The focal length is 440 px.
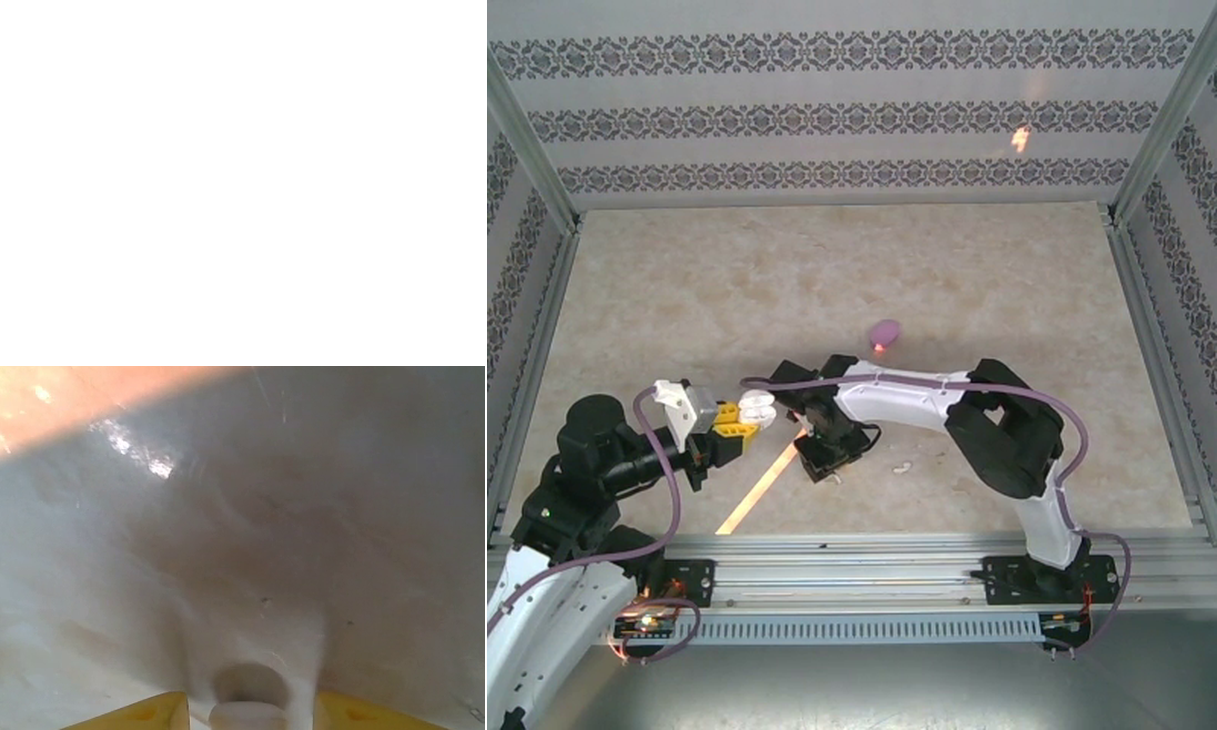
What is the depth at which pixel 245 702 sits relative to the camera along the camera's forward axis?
9.7cm

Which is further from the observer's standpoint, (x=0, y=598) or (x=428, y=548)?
(x=0, y=598)

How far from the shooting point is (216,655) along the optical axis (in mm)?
92

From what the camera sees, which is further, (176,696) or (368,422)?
(176,696)

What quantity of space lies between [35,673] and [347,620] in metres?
0.074

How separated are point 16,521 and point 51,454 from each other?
0.017 metres

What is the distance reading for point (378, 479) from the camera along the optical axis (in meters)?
0.068

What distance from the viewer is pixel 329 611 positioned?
8.2 cm

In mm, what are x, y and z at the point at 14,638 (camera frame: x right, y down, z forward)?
(-52, 21, 99)

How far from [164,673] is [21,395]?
0.203 ft

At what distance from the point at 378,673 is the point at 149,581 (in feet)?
0.161

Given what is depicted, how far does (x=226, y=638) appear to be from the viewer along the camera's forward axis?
0.089 m

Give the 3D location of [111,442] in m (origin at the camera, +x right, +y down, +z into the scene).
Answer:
(-0.021, -0.017, 0.072)

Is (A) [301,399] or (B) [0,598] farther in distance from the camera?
(B) [0,598]

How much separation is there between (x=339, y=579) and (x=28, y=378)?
6.1cm

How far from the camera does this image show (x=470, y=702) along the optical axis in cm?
8.7

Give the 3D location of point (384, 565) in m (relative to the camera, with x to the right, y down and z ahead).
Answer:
(0.025, 0.003, 0.075)

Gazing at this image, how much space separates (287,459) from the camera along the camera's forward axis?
6.9cm

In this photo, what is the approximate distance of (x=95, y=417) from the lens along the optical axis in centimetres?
7.0

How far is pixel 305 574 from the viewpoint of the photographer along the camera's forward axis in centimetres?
7.8

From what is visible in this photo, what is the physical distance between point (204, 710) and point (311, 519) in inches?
2.14
